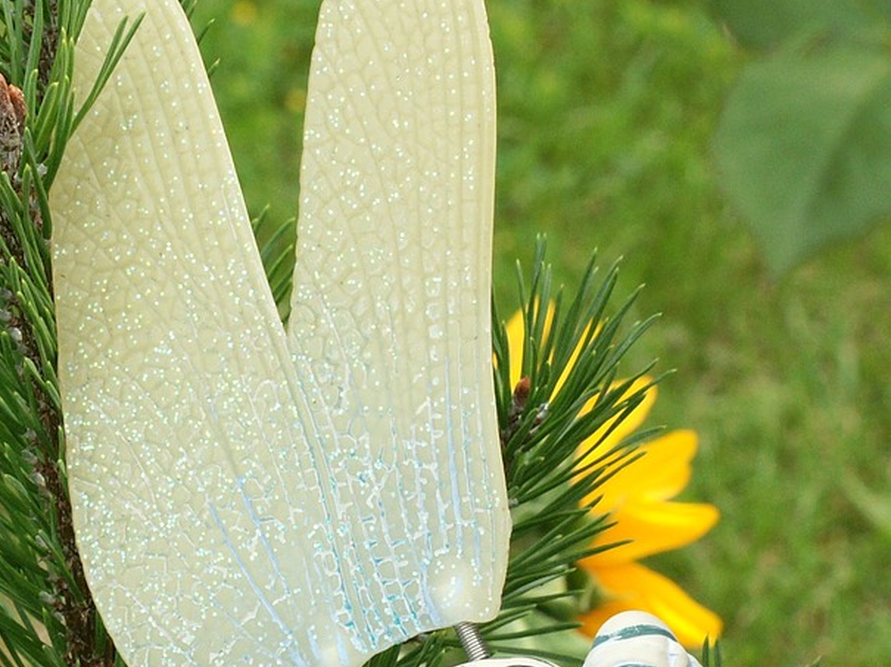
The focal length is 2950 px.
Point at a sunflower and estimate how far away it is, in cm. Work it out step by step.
Position in the image: (639, 514)
Opposite edges: (519, 314), (688, 645)
Size in pixels = √((688 − 519)² + (645 − 314)²) = 372 px
Actual size ≈ 10.7 cm
Distance = focal length × actual size / size in pixels = 2950 × 10.7 / 372 = 84.9 cm
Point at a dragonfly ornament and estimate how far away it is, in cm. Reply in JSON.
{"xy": [282, 542], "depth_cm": 71.6}
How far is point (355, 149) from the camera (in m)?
0.71
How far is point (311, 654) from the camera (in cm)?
70.8
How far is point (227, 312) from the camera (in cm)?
71.7
